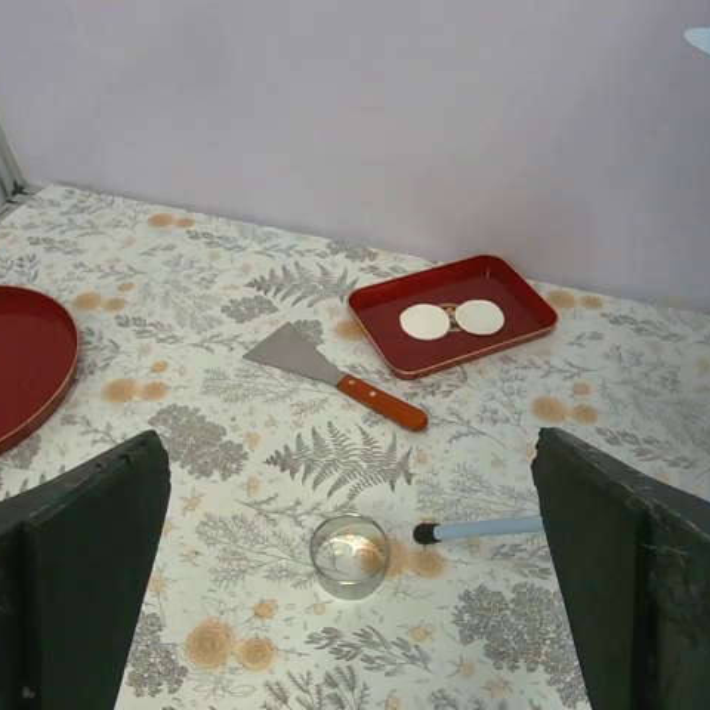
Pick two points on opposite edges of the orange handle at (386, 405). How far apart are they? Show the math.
True span ≈ 11.5 cm
Opposite edges: (339, 382), (427, 425)
Span in pixels = √((427 − 339)² + (425 − 382)²) = 98 px
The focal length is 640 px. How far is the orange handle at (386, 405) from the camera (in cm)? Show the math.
Distance = focal length × true span / span in pixels = 640 × 11.5 / 98 = 75.1 cm
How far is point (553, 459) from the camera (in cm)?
13.5
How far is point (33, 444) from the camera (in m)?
0.691
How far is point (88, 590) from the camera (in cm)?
10.4
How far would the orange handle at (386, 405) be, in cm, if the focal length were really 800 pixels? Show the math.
Distance = focal length × true span / span in pixels = 800 × 11.5 / 98 = 93.9 cm
